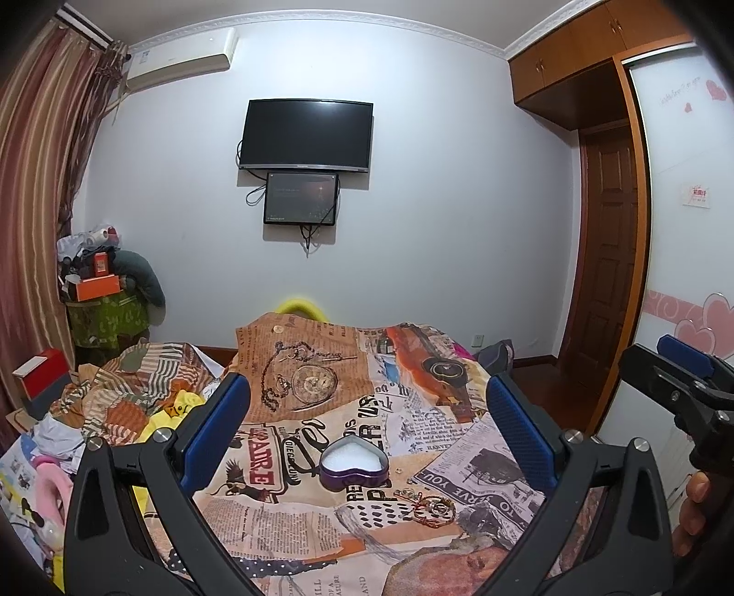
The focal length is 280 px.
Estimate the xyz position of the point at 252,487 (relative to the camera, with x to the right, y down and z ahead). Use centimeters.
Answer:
(-16.6, 27.5, 31.1)

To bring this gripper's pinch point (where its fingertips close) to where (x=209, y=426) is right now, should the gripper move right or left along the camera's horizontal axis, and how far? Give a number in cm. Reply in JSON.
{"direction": "left", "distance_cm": 5.2}

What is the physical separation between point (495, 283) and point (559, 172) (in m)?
1.118

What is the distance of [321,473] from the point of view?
34.2 cm

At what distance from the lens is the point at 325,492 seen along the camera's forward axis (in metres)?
0.333

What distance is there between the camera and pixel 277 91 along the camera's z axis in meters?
1.311

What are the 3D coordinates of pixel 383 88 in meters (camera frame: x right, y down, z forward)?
(0.097, -1.283, 1.408)

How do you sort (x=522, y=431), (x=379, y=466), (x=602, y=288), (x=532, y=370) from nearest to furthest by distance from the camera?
(x=522, y=431), (x=379, y=466), (x=602, y=288), (x=532, y=370)

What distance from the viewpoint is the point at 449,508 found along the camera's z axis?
289 mm

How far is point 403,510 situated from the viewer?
28.9cm

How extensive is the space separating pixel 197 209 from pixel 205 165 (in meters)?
0.274

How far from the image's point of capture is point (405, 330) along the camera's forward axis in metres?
1.045

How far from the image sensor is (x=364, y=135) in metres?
1.407

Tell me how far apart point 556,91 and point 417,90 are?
0.953 metres

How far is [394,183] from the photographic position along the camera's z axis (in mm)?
1560

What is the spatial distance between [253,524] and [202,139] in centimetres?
183.6

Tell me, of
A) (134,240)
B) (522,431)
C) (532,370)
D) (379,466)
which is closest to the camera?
(522,431)

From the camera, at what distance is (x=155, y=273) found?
141.3 centimetres

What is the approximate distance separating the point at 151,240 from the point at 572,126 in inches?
127.26

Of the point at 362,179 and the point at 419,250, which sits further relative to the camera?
the point at 419,250

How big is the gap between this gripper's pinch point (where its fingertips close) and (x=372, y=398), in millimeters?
510

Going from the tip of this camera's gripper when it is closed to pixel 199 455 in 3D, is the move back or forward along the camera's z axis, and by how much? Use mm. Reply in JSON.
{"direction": "back", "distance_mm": 66}

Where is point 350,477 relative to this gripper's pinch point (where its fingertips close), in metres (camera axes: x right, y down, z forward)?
(-0.024, 0.224, 0.208)

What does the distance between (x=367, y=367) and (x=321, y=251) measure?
0.956 m

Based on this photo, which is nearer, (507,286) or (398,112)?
(398,112)

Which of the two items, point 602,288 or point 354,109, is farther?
point 602,288

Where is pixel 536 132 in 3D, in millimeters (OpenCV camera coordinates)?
(1296, -1253, 1617)
